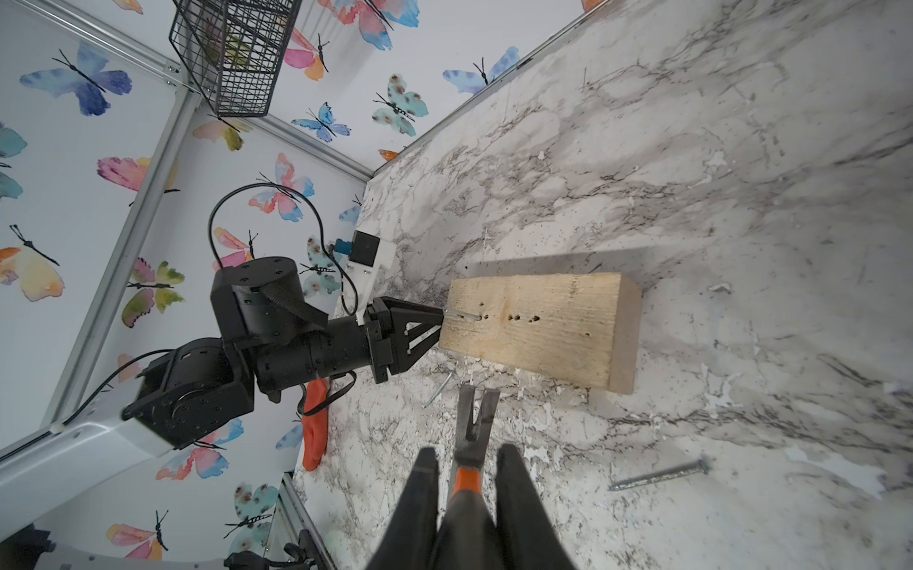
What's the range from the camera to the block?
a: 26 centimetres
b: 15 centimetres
a
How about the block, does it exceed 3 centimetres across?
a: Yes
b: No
a
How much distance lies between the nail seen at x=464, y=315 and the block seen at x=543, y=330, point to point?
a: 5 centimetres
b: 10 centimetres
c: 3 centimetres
b
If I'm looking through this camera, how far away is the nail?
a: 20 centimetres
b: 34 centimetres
b
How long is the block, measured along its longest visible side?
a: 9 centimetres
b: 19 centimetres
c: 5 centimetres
b
